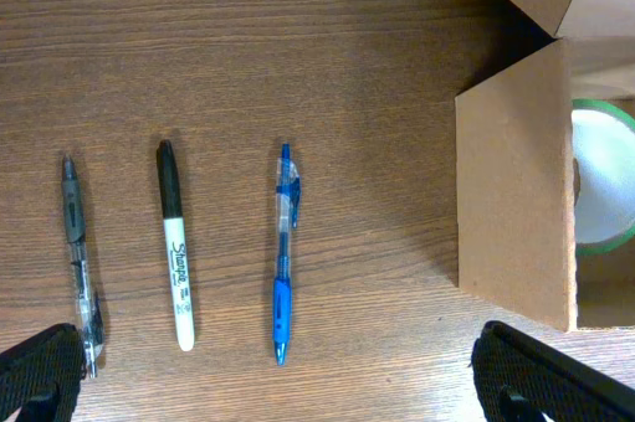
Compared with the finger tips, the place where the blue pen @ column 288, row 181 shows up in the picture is higher.
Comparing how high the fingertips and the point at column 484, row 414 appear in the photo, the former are higher.
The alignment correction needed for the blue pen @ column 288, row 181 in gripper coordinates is 0.3 centimetres right and 3.2 centimetres down.
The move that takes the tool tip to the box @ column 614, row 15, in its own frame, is 14.9 centimetres right, 6.9 centimetres up and 12.9 centimetres forward.
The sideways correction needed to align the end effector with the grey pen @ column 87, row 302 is 12.7 centimetres left.
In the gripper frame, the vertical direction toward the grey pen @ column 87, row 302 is down.
